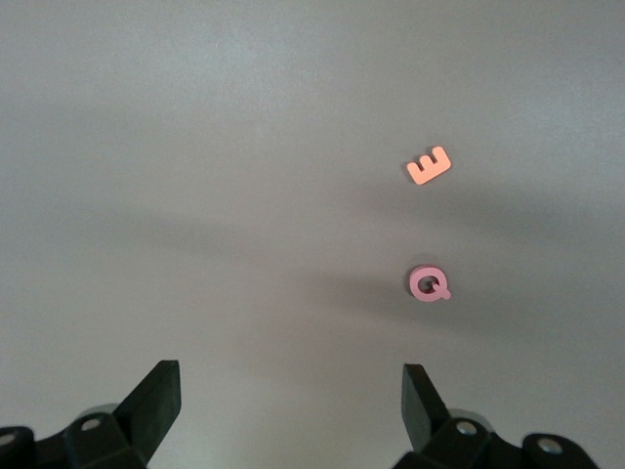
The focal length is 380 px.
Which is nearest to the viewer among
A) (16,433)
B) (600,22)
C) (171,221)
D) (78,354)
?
(16,433)

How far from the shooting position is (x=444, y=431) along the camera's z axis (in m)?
0.10

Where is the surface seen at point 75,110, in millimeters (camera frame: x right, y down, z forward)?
(-215, -114, 336)

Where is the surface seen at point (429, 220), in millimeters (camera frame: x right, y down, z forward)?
(99, -16, 328)

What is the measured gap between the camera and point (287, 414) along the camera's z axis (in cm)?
40.3

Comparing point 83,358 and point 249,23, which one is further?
point 83,358

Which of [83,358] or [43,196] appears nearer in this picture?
[43,196]

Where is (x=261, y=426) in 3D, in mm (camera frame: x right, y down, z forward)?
(-59, 206, 412)

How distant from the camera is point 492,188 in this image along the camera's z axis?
31.5 centimetres

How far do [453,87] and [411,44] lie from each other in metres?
0.05

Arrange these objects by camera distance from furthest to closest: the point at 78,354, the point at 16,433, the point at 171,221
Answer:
1. the point at 78,354
2. the point at 171,221
3. the point at 16,433

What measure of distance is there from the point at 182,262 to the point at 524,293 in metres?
0.32

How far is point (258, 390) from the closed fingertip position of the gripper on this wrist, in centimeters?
25.9

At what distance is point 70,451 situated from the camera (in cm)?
9.4

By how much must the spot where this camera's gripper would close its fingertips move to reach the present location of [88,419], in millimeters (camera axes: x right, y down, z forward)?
(-53, -11, -59)

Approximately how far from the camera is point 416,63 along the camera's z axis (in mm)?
296

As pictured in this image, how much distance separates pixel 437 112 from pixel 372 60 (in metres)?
0.07

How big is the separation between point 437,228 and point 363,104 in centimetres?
12.3

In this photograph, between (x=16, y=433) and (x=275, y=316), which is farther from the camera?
(x=275, y=316)

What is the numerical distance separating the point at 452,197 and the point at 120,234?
0.31 m

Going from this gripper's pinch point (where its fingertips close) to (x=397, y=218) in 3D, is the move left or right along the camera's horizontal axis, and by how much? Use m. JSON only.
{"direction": "right", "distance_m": 0.082}

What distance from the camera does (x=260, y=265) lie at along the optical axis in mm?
358

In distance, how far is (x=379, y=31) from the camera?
0.29 m

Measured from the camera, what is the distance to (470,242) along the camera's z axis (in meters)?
0.33

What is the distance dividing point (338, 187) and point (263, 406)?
249 millimetres

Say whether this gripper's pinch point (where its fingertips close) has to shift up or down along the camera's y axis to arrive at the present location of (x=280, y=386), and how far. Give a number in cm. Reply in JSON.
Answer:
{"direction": "down", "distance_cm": 9.2}

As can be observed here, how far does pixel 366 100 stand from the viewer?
307 mm
